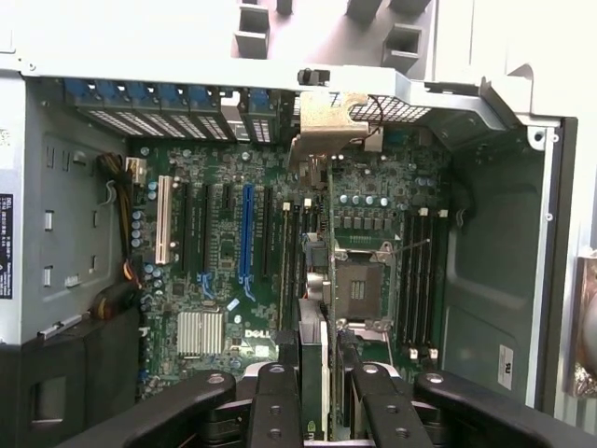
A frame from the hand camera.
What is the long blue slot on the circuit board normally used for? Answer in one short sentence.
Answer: It is used to plug an expansion card, such as a graphics card, into the computer.
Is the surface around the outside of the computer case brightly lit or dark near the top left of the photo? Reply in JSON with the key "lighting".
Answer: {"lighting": "brightly lit"}
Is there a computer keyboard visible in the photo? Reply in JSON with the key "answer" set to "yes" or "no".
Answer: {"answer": "no"}
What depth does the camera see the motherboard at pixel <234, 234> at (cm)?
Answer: 36.9
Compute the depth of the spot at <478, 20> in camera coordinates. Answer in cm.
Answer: 39.8
